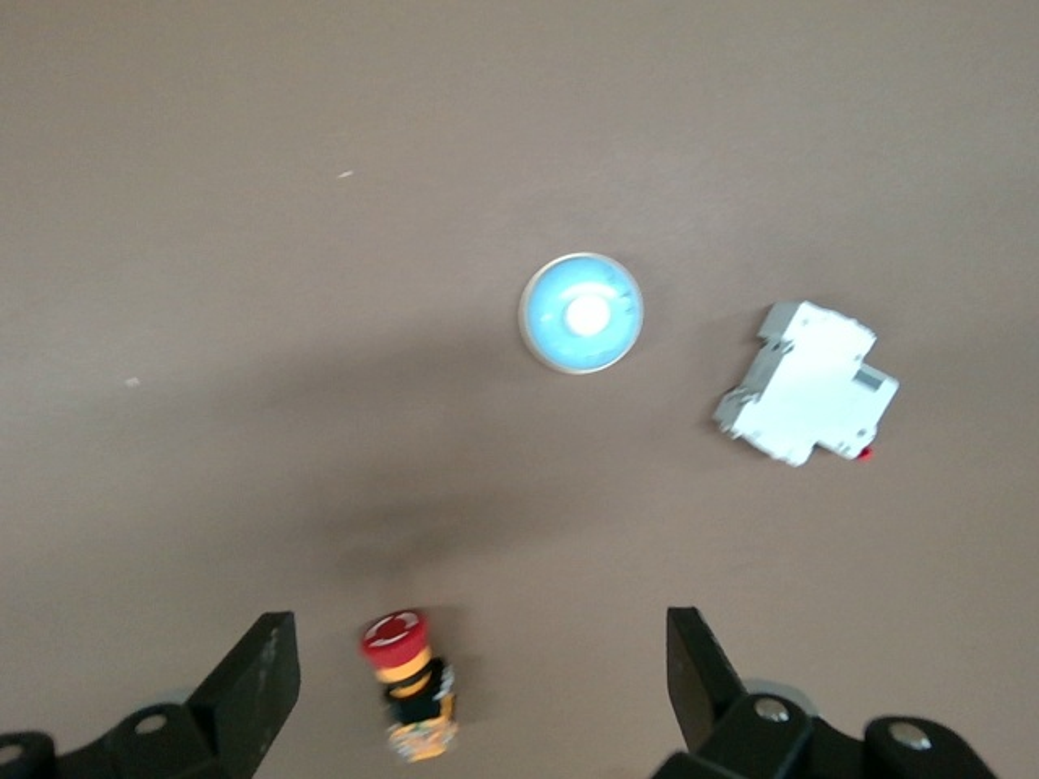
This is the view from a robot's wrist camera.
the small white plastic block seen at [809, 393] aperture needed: 0.068 m
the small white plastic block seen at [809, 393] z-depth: 0.319 m
